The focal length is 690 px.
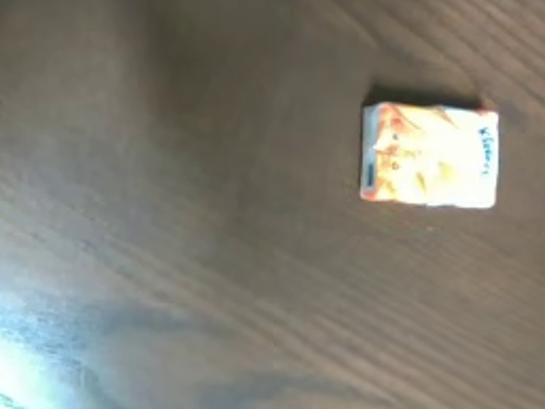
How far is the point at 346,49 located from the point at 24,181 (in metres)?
0.190

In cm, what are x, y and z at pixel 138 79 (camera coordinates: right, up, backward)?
(-7.1, 6.7, -36.1)

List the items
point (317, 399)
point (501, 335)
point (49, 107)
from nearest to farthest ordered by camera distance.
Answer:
point (49, 107) → point (317, 399) → point (501, 335)

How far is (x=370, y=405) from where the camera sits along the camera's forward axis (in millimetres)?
392

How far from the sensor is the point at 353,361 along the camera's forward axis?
0.390 meters

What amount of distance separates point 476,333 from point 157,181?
0.205 m

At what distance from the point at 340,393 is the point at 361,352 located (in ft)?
0.081

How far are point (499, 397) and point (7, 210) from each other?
0.295m

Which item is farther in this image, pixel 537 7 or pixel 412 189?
pixel 537 7

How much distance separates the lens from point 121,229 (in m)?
0.359

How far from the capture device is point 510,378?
415 mm

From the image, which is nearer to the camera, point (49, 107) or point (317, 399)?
point (49, 107)

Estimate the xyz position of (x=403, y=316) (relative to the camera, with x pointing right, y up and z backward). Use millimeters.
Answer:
(75, -63, -398)

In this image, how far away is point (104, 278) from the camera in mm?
357

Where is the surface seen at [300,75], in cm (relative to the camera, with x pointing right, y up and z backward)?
(1.5, 7.3, -38.4)

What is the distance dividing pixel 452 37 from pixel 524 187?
0.102m

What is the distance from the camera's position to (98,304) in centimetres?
35.6

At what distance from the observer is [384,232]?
396 mm

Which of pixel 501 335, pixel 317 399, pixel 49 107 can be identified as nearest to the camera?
pixel 49 107

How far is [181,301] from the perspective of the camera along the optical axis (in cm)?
36.6

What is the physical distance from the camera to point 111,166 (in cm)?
35.7
